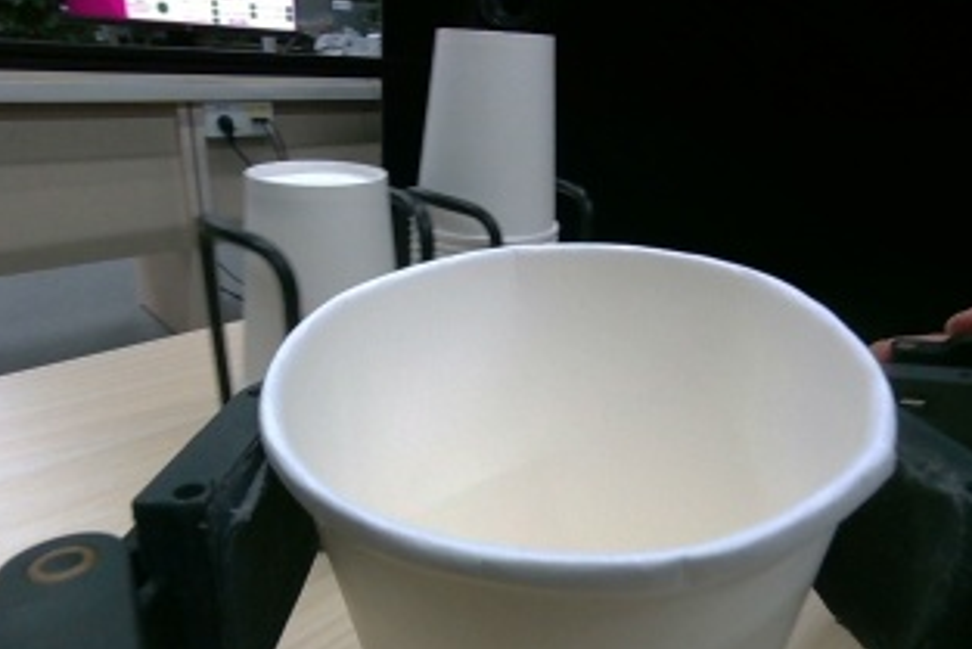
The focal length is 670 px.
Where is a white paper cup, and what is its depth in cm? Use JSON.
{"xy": [582, 504], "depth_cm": 13.0}
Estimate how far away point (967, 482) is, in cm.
6.7
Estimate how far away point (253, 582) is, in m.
0.073
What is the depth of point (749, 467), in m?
0.097
